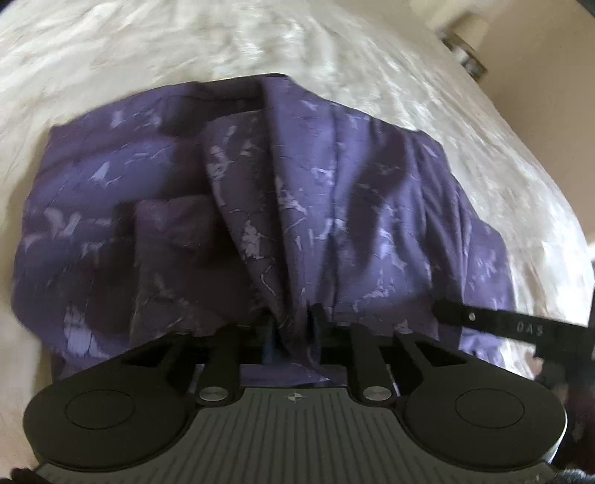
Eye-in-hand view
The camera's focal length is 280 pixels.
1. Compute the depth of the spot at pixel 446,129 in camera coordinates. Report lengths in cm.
38.4 cm.
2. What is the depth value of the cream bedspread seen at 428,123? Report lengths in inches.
14.4 in.
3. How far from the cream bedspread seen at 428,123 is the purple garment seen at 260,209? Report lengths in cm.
35.5 cm.
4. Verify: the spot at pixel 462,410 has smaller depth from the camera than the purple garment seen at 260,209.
Yep.
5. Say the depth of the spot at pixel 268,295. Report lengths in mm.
130 mm.
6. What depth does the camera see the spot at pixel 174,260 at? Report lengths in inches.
5.4 in.
